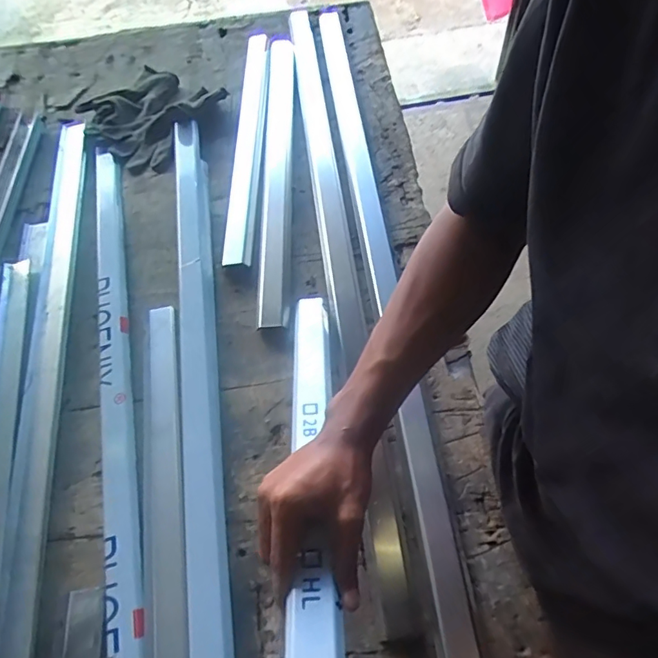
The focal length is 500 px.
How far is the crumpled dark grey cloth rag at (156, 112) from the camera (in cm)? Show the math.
Opposite edges: (205, 87), (128, 172)
Actual span ≈ 20.2 cm
Span in the image = √((205 − 128)² + (172 − 87)²) = 115 px
Depth = focal length × actual span ÷ span in the image = 500 × 20.2 ÷ 115 = 87.8 cm
